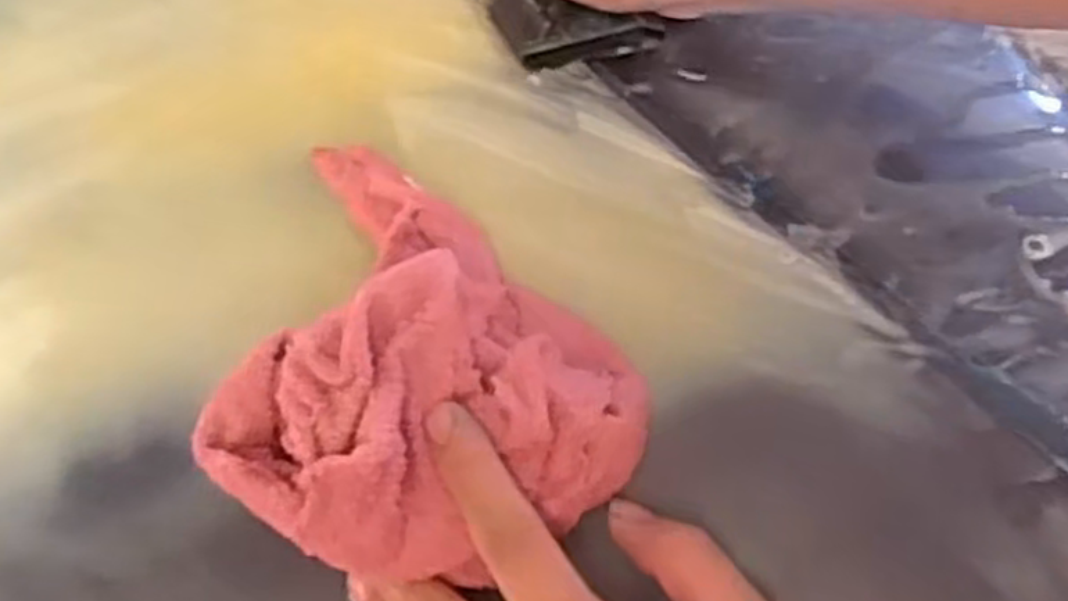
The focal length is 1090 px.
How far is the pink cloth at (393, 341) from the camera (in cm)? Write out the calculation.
Edge pixels: (312, 158), (648, 411)
True span: about 14.3 cm
Apparent span = sqrt((648 - 312)^2 + (411 - 158)^2) = 421 px
Depth = focal length * true span / apparent span = 1090 * 14.3 / 421 = 37.0 cm
